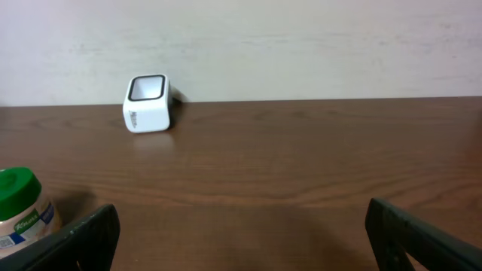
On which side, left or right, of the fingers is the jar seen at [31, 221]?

left

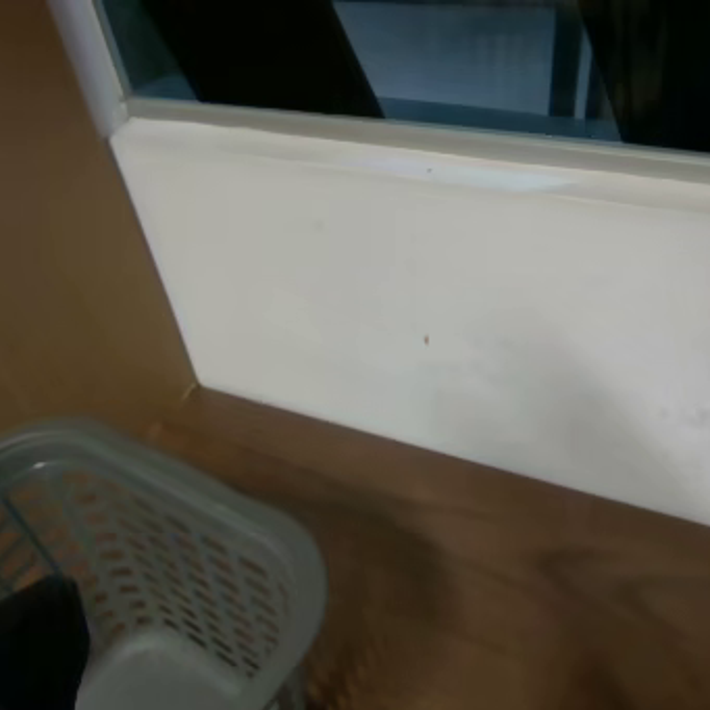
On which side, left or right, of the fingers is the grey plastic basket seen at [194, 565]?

left

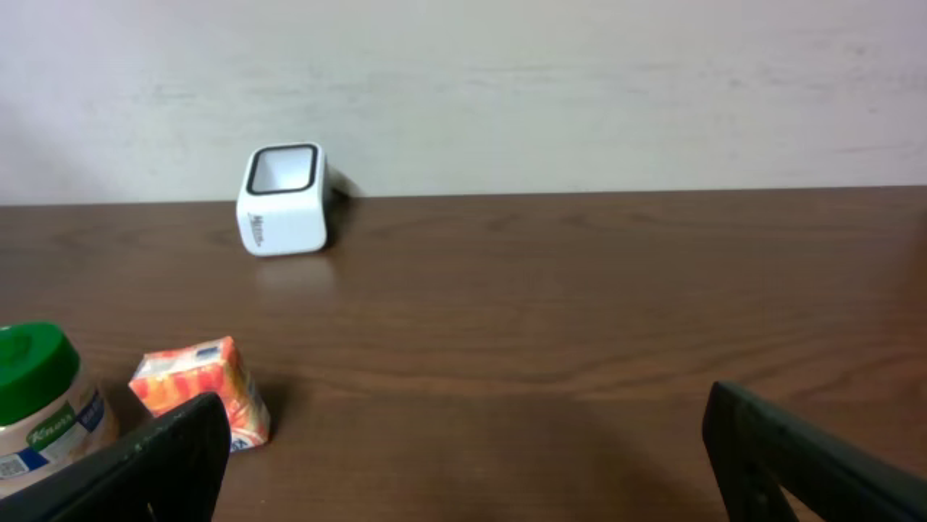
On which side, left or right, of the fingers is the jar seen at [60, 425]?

left

